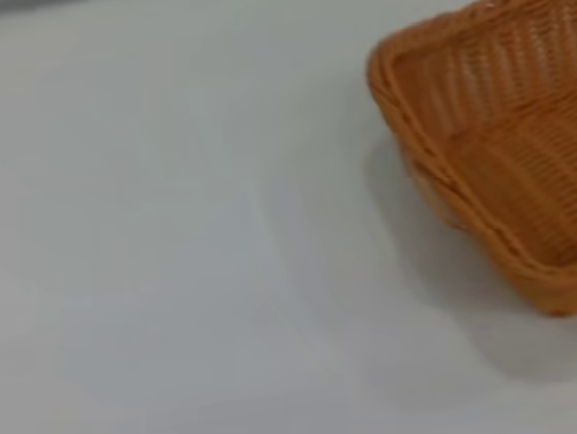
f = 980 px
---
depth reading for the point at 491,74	58.0 centimeters
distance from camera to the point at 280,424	51.7 centimeters
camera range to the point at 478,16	55.2 centimeters
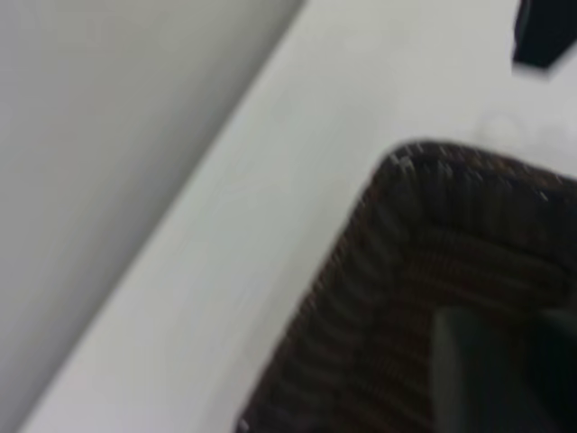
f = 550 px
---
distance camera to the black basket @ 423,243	51.5 centimeters
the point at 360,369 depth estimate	49.1 centimeters
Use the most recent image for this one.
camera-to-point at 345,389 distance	49.0 centimeters
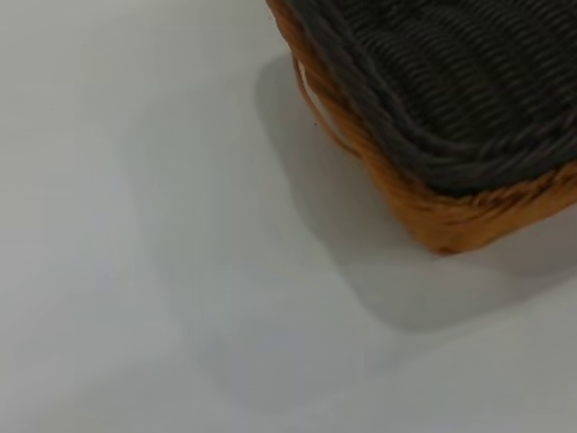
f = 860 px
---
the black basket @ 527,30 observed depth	49.4 centimeters
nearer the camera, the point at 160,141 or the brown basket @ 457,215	the brown basket @ 457,215
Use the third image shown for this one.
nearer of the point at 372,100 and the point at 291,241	the point at 372,100
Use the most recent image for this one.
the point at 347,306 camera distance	43.1 centimeters
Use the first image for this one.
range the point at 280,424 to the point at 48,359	14.1 centimeters
